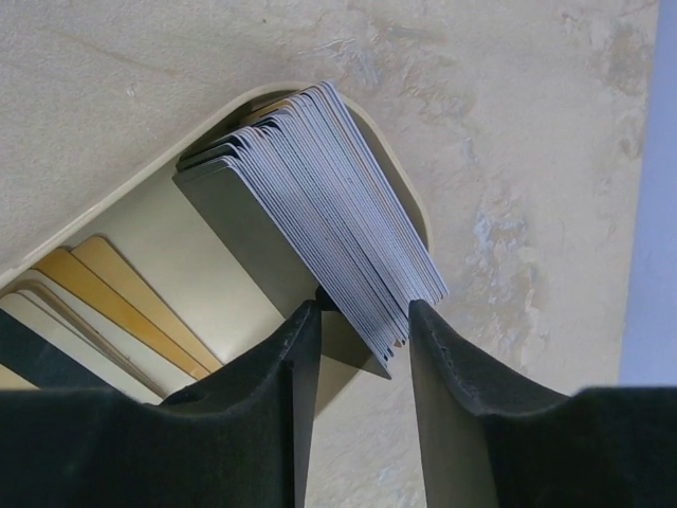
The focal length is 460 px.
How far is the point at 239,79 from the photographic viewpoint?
0.177 metres

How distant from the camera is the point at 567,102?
0.267 metres

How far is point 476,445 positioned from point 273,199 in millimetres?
87

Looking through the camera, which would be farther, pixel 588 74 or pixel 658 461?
pixel 588 74

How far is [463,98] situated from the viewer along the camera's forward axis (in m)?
0.230

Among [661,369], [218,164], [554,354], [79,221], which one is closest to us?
[218,164]

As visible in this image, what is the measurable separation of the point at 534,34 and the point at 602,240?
146mm

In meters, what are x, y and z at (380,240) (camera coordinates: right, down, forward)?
(0.013, -0.004, 0.144)

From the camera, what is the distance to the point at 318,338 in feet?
0.461

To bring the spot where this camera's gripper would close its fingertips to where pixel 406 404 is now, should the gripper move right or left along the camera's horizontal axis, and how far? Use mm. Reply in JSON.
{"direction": "right", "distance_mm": 28}

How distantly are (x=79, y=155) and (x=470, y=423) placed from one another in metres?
0.151

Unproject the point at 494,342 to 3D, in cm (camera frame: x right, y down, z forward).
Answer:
(9.3, 5.3, 26.6)

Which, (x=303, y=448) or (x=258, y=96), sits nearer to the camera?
(x=303, y=448)

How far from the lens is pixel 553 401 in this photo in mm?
67

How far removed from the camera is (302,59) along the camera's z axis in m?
0.187

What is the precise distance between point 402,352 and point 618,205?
197mm

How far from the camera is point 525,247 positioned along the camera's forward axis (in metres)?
0.268

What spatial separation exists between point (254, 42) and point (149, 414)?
166mm

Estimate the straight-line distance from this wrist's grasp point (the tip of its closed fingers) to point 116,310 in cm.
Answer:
8.6

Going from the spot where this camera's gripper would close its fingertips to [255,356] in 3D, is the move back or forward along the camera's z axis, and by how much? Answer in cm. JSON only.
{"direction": "back", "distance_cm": 5.2}

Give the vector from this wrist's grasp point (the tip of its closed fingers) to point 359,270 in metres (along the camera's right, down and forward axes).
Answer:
(-0.002, -0.013, -0.006)

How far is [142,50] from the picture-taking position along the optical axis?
0.161 metres

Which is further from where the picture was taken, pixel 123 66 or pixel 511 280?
pixel 511 280

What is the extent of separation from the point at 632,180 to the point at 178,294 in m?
0.309

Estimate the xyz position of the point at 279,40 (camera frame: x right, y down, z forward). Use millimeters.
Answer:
(-23, -83, 182)

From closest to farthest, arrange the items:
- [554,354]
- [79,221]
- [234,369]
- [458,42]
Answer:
1. [234,369]
2. [79,221]
3. [458,42]
4. [554,354]

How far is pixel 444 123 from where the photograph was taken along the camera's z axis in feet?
0.741
